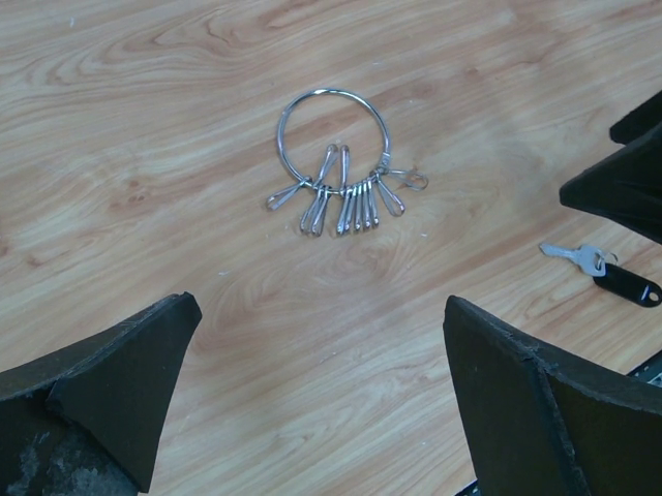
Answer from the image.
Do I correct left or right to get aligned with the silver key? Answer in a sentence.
Measured against the claw, the silver key lies right.
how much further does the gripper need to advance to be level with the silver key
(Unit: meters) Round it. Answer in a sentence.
The axial distance from the jaws to the silver key is 0.13 m.
